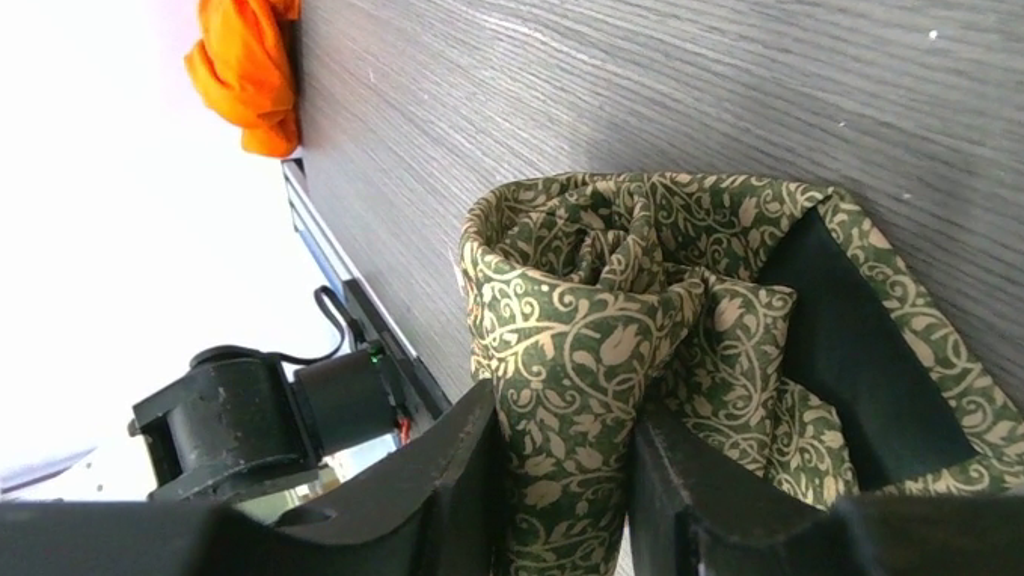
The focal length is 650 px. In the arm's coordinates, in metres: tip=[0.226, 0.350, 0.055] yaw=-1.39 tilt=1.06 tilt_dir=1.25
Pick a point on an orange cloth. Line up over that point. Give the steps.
Orange cloth: pixel (237, 62)
Going straight down, the gripper lands at: (700, 344)
Error right in the picture ≈ -0.401 m
Error up in the picture ≈ 0.048 m
Picture right, in the arm's axes = (cos(yaw), sin(yaw)) = (cos(-1.39), sin(-1.39)) = (0.180, -0.984)
Picture up, in the arm's axes = (-sin(yaw), cos(yaw)) = (0.984, 0.180)
Move = error right × picture right + error up × picture up = -0.401 × (0.180, -0.984) + 0.048 × (0.984, 0.180) = (-0.025, 0.403) m
New position = tip + move = (0.226, 0.350) + (-0.025, 0.403) = (0.201, 0.753) m
Distance to move = √((-0.025)² + 0.403²) = 0.404 m
Lined up before the move (within 0.02 m)? 0.404 ≥ 0.02, so no
